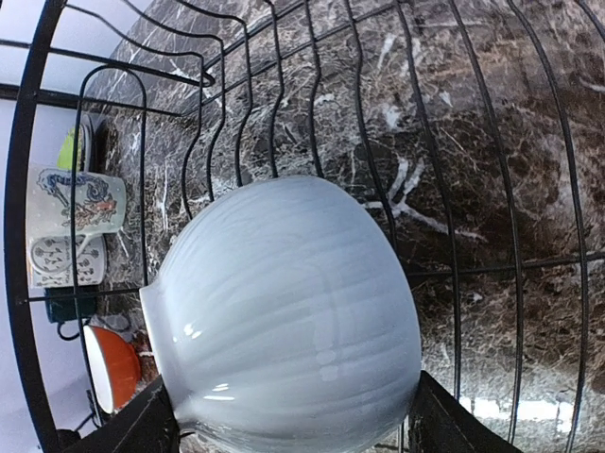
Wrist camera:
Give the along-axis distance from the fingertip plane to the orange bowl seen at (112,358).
approx. 6.1 inches
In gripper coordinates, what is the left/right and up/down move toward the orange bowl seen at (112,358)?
left: 8.3 inches; down: 7.3 inches
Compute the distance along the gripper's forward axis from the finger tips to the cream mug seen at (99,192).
approx. 10.4 inches
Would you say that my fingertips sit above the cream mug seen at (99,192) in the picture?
no
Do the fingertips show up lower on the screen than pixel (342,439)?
no
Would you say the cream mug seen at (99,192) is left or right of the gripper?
left
